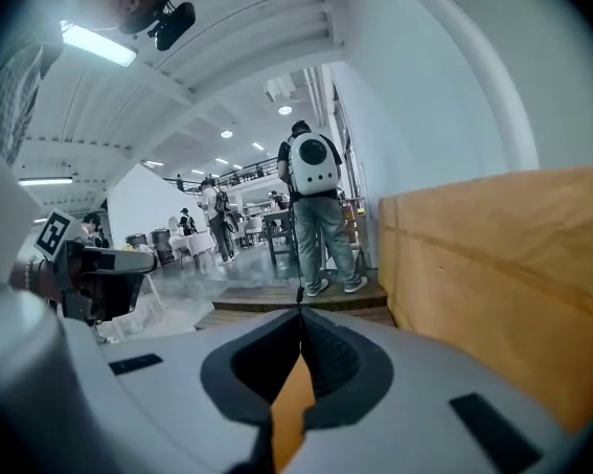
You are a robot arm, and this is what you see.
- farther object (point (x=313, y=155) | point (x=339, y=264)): point (x=339, y=264)
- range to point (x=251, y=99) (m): 4.21
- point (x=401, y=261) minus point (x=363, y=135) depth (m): -0.61
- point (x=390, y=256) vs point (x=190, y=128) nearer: point (x=390, y=256)
